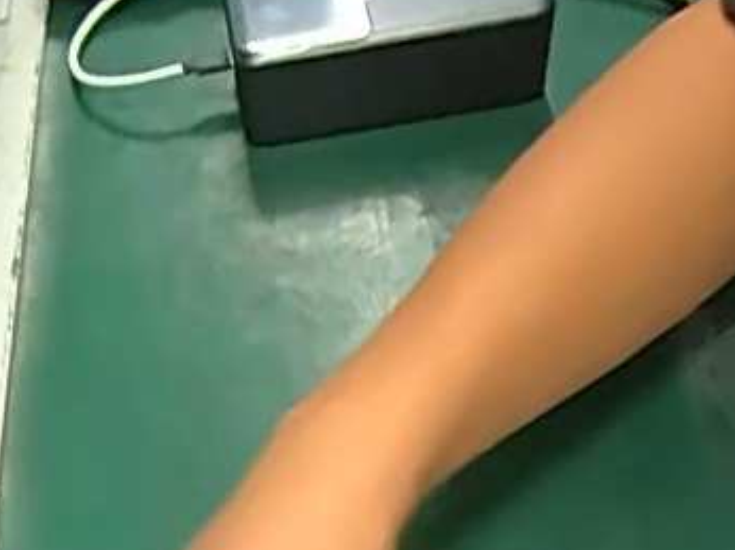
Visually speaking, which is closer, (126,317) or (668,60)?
(668,60)

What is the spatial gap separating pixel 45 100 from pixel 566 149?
0.821 feet

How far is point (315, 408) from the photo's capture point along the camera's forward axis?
1.095 feet

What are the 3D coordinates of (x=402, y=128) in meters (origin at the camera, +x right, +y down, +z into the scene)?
(0.014, -0.062, 0.512)

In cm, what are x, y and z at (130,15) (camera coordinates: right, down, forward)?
(-11.3, -12.4, 56.5)

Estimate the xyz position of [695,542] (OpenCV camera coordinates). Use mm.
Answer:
(108, 89, 403)

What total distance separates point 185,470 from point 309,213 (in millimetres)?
126

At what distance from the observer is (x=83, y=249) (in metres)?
0.470

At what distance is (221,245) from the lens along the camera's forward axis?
1.580 feet

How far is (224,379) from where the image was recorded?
1.466 ft

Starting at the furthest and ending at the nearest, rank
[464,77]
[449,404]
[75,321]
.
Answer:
[464,77], [75,321], [449,404]

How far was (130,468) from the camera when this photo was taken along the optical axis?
421mm

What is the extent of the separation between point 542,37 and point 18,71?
9.35 inches

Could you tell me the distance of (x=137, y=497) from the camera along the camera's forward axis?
0.416 m

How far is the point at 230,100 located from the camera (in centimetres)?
52.4

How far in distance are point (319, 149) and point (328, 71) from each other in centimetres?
3.7

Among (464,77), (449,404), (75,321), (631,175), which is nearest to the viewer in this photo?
(449,404)

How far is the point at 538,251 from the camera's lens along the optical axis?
1.173 feet

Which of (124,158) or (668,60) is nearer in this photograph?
(668,60)

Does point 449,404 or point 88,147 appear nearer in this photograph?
point 449,404

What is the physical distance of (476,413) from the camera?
1.126ft

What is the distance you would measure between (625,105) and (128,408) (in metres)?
0.203

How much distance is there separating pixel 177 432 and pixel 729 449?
19.5 centimetres
